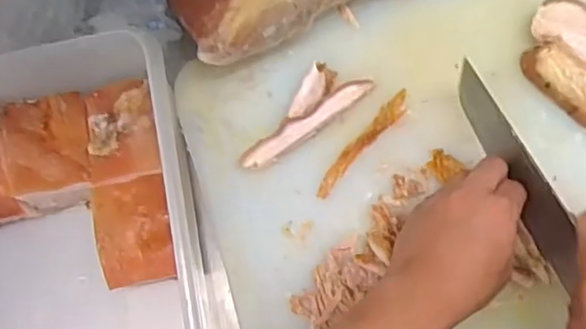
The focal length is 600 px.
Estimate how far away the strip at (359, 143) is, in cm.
50.1
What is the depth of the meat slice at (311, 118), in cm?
49.9
